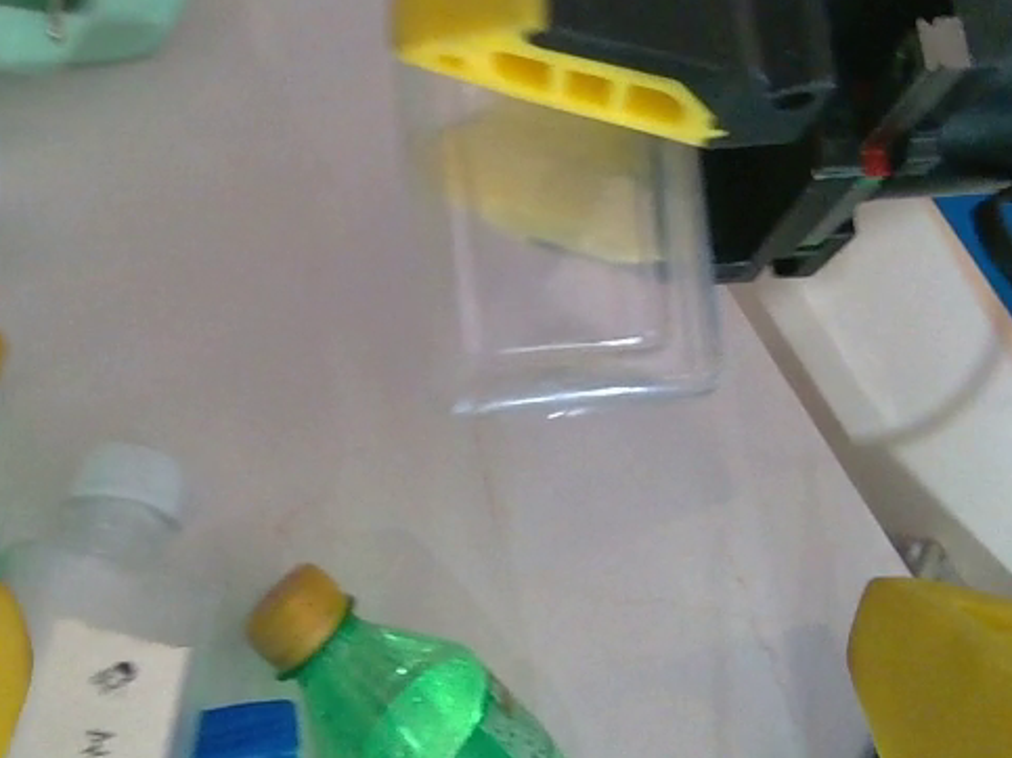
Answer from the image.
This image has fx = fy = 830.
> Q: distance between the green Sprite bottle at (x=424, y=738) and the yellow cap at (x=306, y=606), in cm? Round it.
5 centimetres
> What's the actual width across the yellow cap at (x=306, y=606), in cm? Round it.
3 centimetres
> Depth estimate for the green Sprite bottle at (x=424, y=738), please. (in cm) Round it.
23 centimetres
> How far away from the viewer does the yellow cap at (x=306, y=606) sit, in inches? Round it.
10 inches
